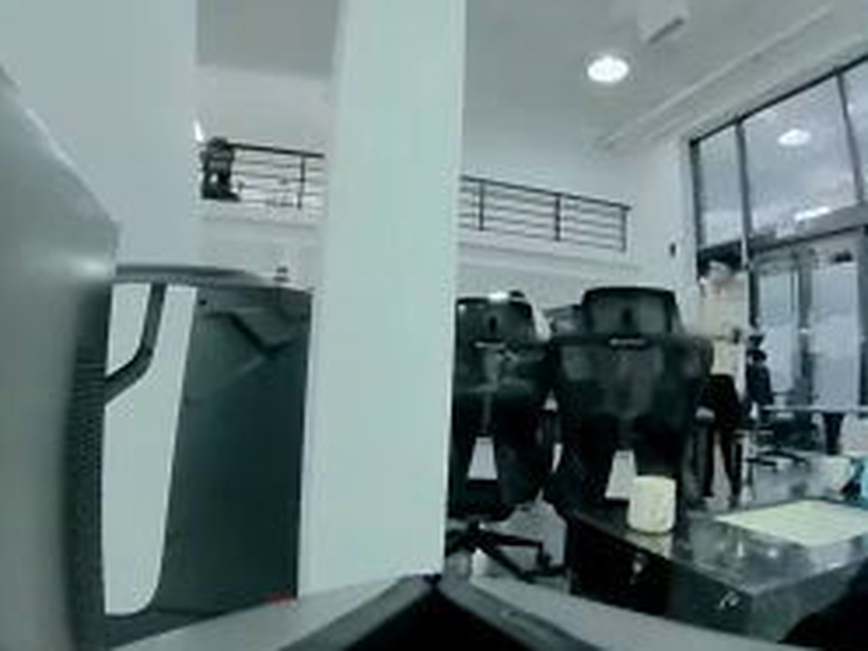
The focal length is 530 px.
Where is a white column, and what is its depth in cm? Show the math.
Position in the image: (379, 418)
Edge pixels: (329, 177), (455, 183)
Span in pixels = √((455 − 329)² + (183 − 177)²) = 126 px
Real span ≈ 20.2 cm
Depth = focal length × real span ÷ span in pixels = 530 × 20.2 ÷ 126 = 85.0 cm
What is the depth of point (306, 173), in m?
6.592
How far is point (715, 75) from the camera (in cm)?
553.2
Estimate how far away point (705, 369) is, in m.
1.489
